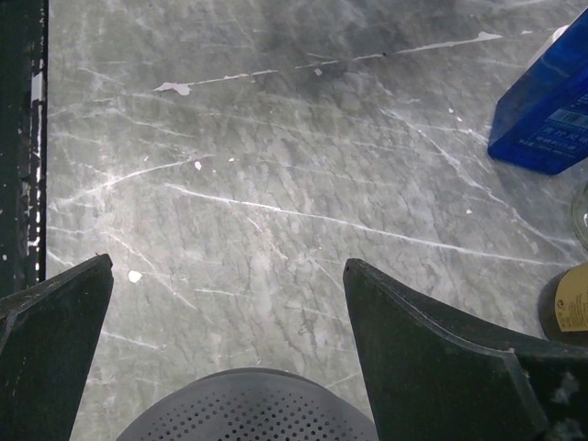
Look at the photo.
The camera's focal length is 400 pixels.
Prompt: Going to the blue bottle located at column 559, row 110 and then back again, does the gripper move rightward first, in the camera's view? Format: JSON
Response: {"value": "yes"}

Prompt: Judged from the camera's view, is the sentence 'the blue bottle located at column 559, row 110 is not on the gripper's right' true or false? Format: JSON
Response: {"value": "false"}

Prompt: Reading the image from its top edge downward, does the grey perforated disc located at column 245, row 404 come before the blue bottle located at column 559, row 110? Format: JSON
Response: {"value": "no"}

